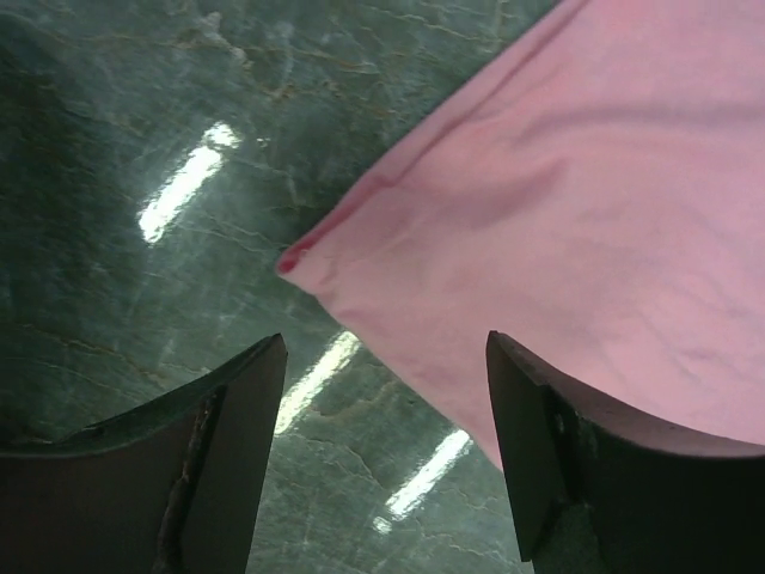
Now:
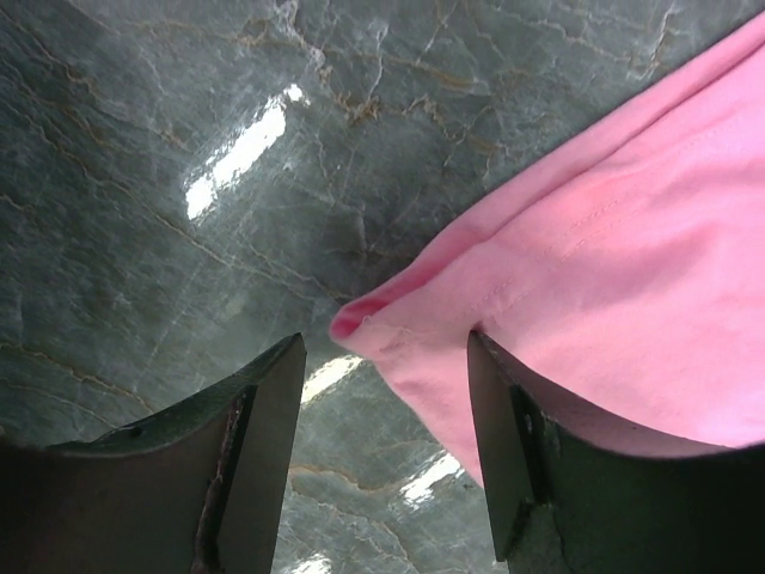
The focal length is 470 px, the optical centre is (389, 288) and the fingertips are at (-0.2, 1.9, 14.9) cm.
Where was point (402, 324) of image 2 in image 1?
[334, 260]
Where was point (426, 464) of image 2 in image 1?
[374, 386]
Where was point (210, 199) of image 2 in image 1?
[166, 175]
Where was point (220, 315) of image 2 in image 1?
[184, 273]
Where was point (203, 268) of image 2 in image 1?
[165, 234]
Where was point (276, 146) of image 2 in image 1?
[216, 128]
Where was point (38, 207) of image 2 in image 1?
[19, 195]
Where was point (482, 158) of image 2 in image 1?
[379, 122]
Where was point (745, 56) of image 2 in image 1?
[559, 29]
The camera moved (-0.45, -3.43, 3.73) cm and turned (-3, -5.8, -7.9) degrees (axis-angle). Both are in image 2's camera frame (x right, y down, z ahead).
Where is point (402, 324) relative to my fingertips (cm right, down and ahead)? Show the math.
Match in image 1: (334, 260)
Lens distortion: small
Corrected for the turn = (334, 260) rotated by (3, 5.8, 7.9) degrees = (388, 231)
Shift in y = 231 - 324 = -93 px
Pixels from centre = 231 - 288 = -57 px
Depth = (focal length · move down - pixels from centre · move ahead) / shift = (470 · (-3.43) - (-57) · 3.73) / (-93) = (-1612.1 - (-212.61)) / (-93) = -1399.49 / (-93) = 15.0 cm
Right of the camera = (x - centre x) · depth / focal length = (402 - 389) · 15.0 / 470 = 0.4 cm
Down from the camera = (y - centre y) · depth / focal length = (324 - 288) · 15.0 / 470 = 1.1 cm
Offset = (right, down, depth) - fingertips = (0.4, 1.1, 15.0) - (-0.2, 1.9, 14.9) = (0.6, -0.8, 0.1) cm
Between the fingers? maybe
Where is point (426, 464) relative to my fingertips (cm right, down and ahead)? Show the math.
Match in image 1: (374, 386)
Lens distortion: small
Corrected for the turn = (374, 386) rotated by (3, 5.8, 7.9) degrees = (410, 361)
Shift in y = 361 - 464 = -103 px
Pixels from centre = 361 - 288 = 73 px
Depth = (focal length · move down - pixels from centre · move ahead) / shift = (470 · (-3.43) - 73 · 3.73) / (-103) = (-1612.1 - 272.29) / (-103) = -1884.39 / (-103) = 18.3 cm
Right of the camera = (x - centre x) · depth / focal length = (426 - 389) · 18.3 / 470 = 1.4 cm
Down from the camera = (y - centre y) · depth / focal length = (464 - 288) · 18.3 / 470 = 6.9 cm
Offset = (right, down, depth) - fingertips = (1.4, 6.9, 18.3) - (-0.2, 1.9, 14.9) = (1.6, 5.0, 3.4) cm
Between the fingers? no
